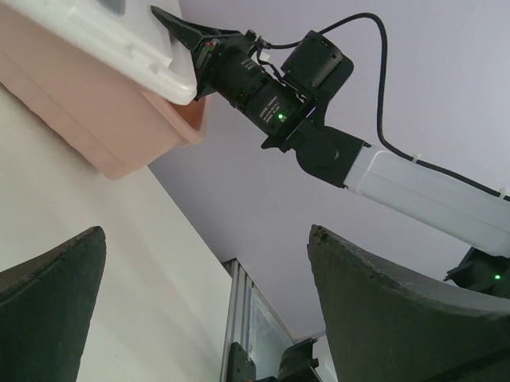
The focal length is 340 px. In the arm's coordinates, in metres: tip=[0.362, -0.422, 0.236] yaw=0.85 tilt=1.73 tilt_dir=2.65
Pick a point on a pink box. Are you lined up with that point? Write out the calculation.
Pink box: at (85, 119)
Where the gripper would land if lowered straight down: left of the image
Gap right in the image ≈ -0.036 m, after correcting for the viewing angle (in raw pixels, the point is right of the landing spot)
Gap up in the image ≈ 0.270 m
Image right, in the arm's axes = (cos(yaw), sin(yaw)) = (cos(0.85), sin(0.85)) = (0.660, 0.751)
Image up, in the arm's axes = (-sin(yaw), cos(yaw)) = (-0.751, 0.660)
Move = gap right × image right + gap up × image up = -0.036 × (0.660, 0.751) + 0.270 × (-0.751, 0.660) = (-0.227, 0.151) m
Target = tip + move = (0.362, -0.422) + (-0.227, 0.151) = (0.135, -0.271) m
Distance to move = √((-0.227)² + 0.151²) = 0.273 m
Lined up (within 0.02 m)? 0.273 ≥ 0.02, so no
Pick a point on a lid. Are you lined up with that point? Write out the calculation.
Lid: at (118, 44)
Where the gripper would land if lowered straight down: left of the image
Gap right in the image ≈ -0.075 m, after correcting for the viewing angle (in raw pixels, the point is right of the landing spot)
Gap up in the image ≈ 0.213 m
Image right, in the arm's axes = (cos(yaw), sin(yaw)) = (cos(0.85), sin(0.85)) = (0.660, 0.751)
Image up, in the arm's axes = (-sin(yaw), cos(yaw)) = (-0.751, 0.660)
Move = gap right × image right + gap up × image up = -0.075 × (0.660, 0.751) + 0.213 × (-0.751, 0.660) = (-0.209, 0.084) m
Target = tip + move = (0.362, -0.422) + (-0.209, 0.084) = (0.153, -0.338) m
Distance to move = √((-0.209)² + 0.084²) = 0.225 m
Lined up (within 0.02 m)? 0.225 ≥ 0.02, so no
